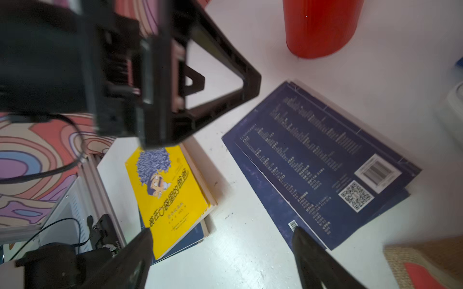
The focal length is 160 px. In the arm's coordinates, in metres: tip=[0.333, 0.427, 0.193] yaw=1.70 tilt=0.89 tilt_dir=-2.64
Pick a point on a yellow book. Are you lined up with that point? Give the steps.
Yellow book: at (172, 203)
Going straight down, the gripper lands at: (269, 219)
Error right in the picture ≈ -0.164 m
Error up in the picture ≈ 0.020 m
Picture right, in the arm's axes = (cos(yaw), sin(yaw)) = (cos(1.70), sin(1.70)) = (-0.129, 0.992)
Picture up, in the arm's axes = (-sin(yaw), cos(yaw)) = (-0.992, -0.129)
Move = error right × picture right + error up × picture up = -0.164 × (-0.129, 0.992) + 0.020 × (-0.992, -0.129) = (0.001, -0.165) m
Goal = tip + move = (0.333, 0.427) + (0.001, -0.165) = (0.334, 0.262) m
Distance to move = √(0.001² + (-0.165)²) = 0.165 m
Lined up (within 0.02 m)? 0.165 ≥ 0.02, so no
